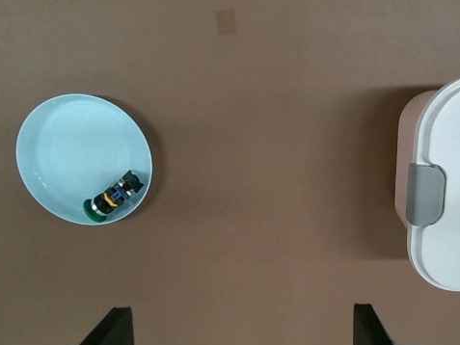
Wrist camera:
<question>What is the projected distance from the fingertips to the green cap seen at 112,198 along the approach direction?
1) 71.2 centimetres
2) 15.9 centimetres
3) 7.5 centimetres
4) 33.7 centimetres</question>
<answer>4</answer>
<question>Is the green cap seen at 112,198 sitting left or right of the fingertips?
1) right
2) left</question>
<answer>2</answer>
